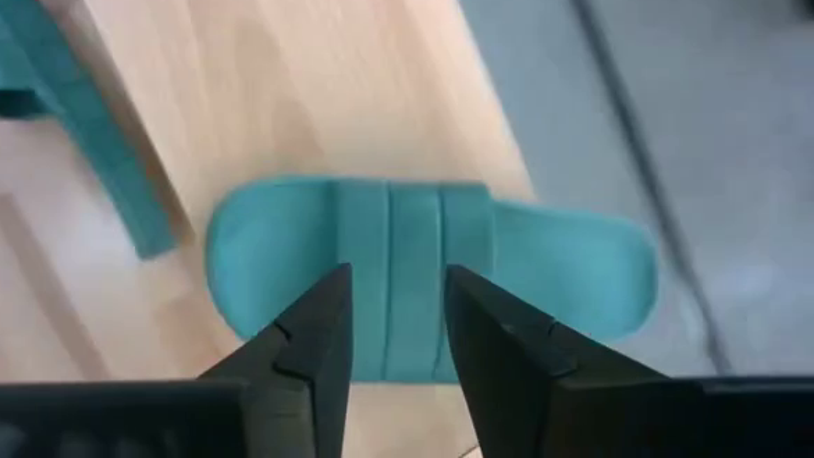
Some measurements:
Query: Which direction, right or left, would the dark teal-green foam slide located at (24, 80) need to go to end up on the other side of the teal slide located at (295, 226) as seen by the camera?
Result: right
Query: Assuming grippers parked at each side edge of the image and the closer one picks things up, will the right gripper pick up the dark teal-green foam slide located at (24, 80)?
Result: no
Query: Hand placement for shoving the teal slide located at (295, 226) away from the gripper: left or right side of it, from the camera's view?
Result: right
